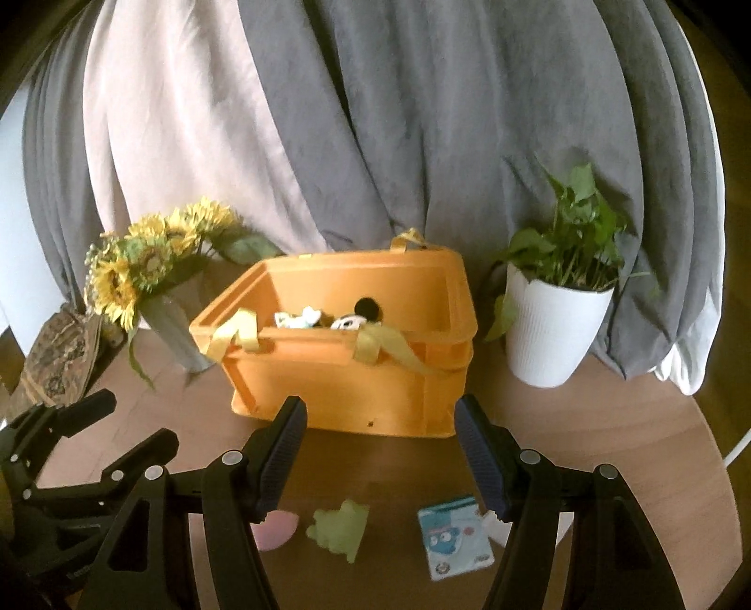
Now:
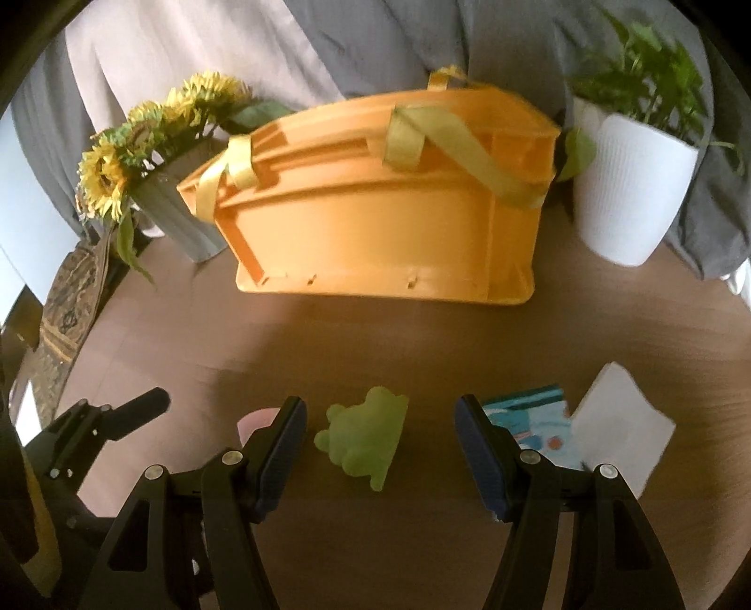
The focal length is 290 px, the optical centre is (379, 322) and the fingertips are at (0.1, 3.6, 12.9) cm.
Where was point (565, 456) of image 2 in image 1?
[477, 538]
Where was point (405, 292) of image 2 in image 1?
[365, 429]
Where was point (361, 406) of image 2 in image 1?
[337, 511]
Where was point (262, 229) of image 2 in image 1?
[257, 374]
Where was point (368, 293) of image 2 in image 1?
[338, 429]
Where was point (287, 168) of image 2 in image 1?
[282, 341]
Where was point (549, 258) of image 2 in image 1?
[483, 391]
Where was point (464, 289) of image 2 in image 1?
[408, 428]
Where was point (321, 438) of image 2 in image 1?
[310, 530]
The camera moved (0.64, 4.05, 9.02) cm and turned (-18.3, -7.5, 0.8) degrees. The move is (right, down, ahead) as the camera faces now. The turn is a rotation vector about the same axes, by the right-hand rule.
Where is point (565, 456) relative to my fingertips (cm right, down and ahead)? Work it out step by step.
Match in image 1: (477, 538)
Lens distortion: too large to triangulate
Depth by eye ~ 11.9 cm
Right of the camera ~ 9.9 cm
Down from the camera ~ 7.1 cm
Offset = (right, down, depth) - fingertips = (9.9, 7.1, 11.9) - (0.1, 3.6, 12.9) = (9.8, 3.5, -1.0) cm
Between the fingers? no
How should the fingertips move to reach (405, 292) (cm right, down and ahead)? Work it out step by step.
Match in image 1: (365, 429)
Lens distortion: too large to triangulate
Depth by eye ~ 23.0 cm
Right of the camera = (x - centre x) * depth / focal length = (405 - 379) * 23.0 / 290 = 2.1 cm
Down from the camera = (y - centre y) * depth / focal length = (292 - 322) * 23.0 / 290 = -2.4 cm
Offset = (right, down, depth) - fingertips = (2.1, -2.4, 23.0) - (0.1, 3.6, 12.9) = (2.0, -6.0, 10.1) cm
Between the fingers? no
